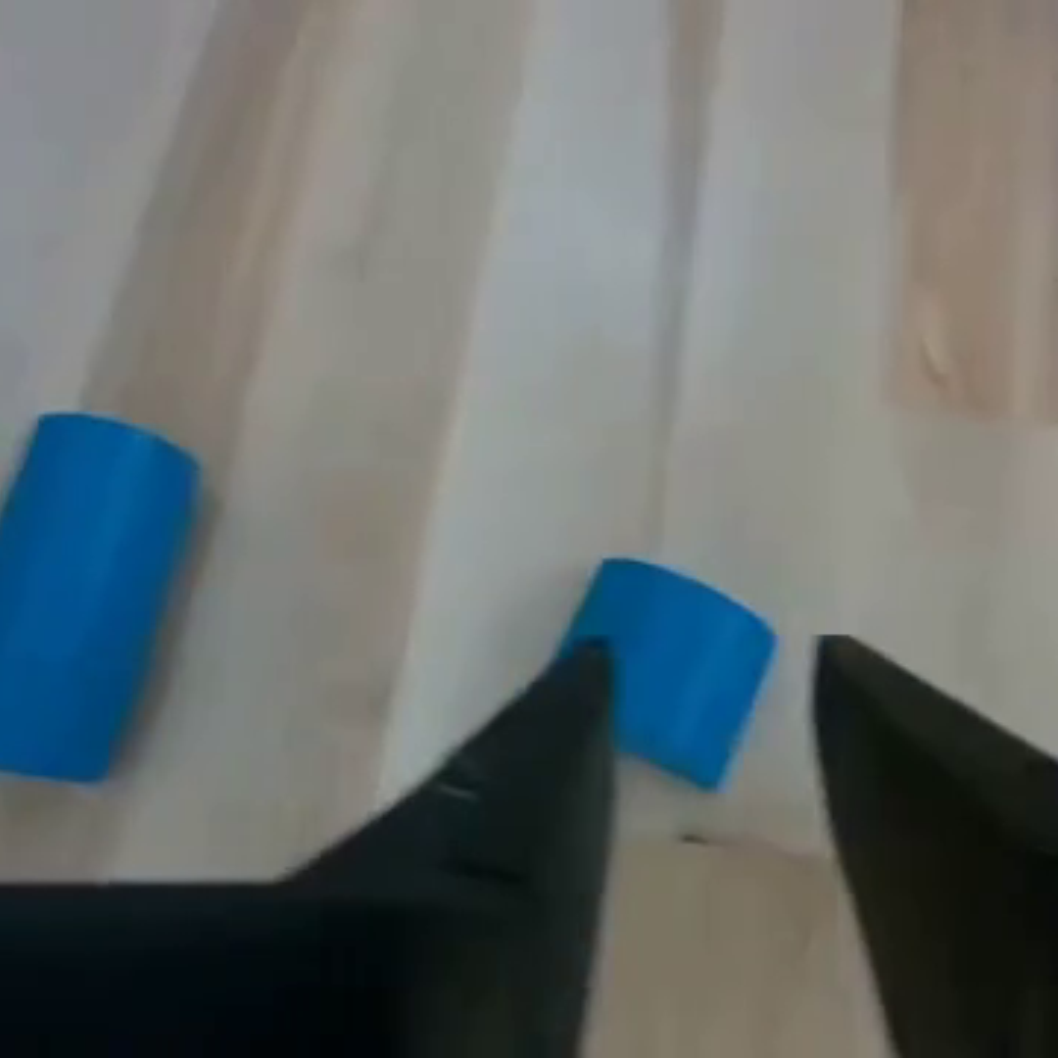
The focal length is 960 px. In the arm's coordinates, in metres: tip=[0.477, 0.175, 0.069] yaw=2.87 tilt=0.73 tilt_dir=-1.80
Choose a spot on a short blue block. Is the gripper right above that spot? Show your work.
Short blue block: at (674, 674)
Going straight down, the gripper lands at: (715, 760)
Error right in the picture ≈ -0.007 m
Error up in the picture ≈ 0.015 m
Picture right, in the arm's axes = (cos(yaw), sin(yaw)) = (cos(2.87), sin(2.87)) = (-0.963, 0.268)
Picture up, in the arm's axes = (-sin(yaw), cos(yaw)) = (-0.268, -0.963)
Move = error right * picture right + error up * picture up = -0.007 * (-0.963, 0.268) + 0.015 * (-0.268, -0.963) = (0.003, -0.016) m
Target = tip + move = (0.477, 0.175) + (0.003, -0.016) = (0.480, 0.159) m
Distance to move = sqrt(0.003^2 + (-0.016)^2) = 0.016 m
Lined up (within 0.02 m)? 0.016 < 0.02, so yes
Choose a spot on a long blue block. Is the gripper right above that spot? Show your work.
Long blue block: at (57, 598)
Going straight down, the gripper lands at: (715, 760)
Error right in the picture ≈ -0.110 m
Error up in the picture ≈ 0.023 m
Picture right, in the arm's axes = (cos(yaw), sin(yaw)) = (cos(2.87), sin(2.87)) = (-0.963, 0.268)
Picture up, in the arm's axes = (-sin(yaw), cos(yaw)) = (-0.268, -0.963)
Move = error right * picture right + error up * picture up = -0.110 * (-0.963, 0.268) + 0.023 * (-0.268, -0.963) = (0.100, -0.052) m
Target = tip + move = (0.477, 0.175) + (0.100, -0.052) = (0.577, 0.123) m
Distance to move = sqrt(0.100^2 + (-0.052)^2) = 0.113 m
Lined up (within 0.02 m)? 0.113 >= 0.02, so no
